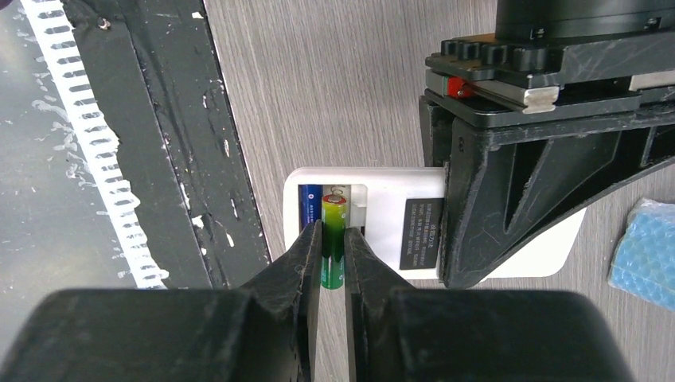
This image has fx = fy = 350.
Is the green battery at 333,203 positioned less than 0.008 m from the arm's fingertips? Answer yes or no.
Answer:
no
